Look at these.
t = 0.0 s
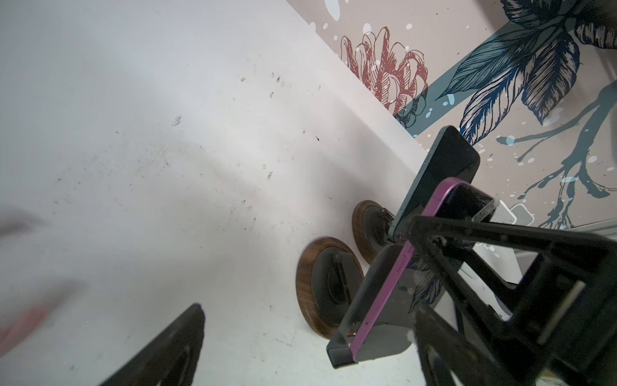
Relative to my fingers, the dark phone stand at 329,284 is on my right.
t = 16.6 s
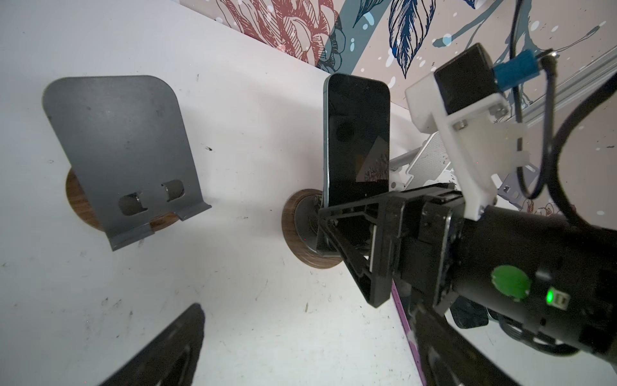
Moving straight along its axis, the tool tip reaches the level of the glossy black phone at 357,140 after 13 cm.
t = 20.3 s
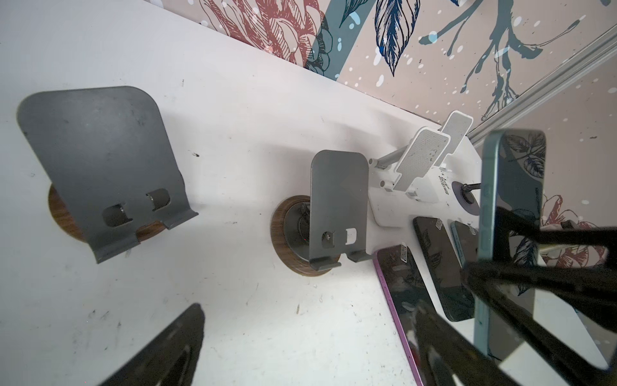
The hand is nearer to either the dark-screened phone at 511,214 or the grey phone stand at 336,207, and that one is the grey phone stand.
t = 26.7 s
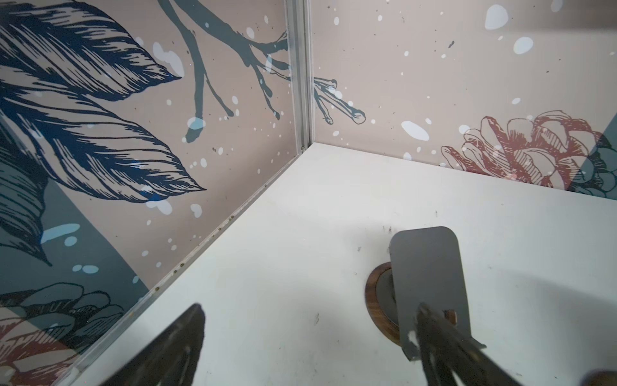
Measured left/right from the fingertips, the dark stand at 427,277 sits 11 cm to the right.
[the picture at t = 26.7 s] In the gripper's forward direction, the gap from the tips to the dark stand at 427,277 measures 8 cm.
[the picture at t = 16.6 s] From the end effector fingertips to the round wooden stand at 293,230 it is 15 cm.
